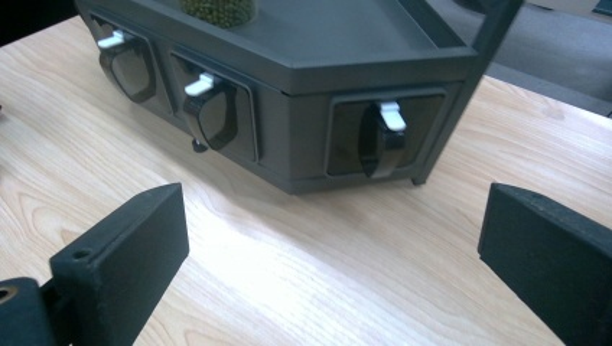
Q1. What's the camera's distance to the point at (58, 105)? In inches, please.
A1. 14.5 inches.

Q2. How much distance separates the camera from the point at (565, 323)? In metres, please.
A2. 0.068 metres.

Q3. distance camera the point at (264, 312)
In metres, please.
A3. 0.234 metres.

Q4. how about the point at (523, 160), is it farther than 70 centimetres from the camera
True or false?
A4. False.

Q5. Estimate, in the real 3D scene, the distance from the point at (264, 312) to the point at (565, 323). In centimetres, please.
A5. 20.0 centimetres.

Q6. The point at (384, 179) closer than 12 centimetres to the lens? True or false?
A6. False.

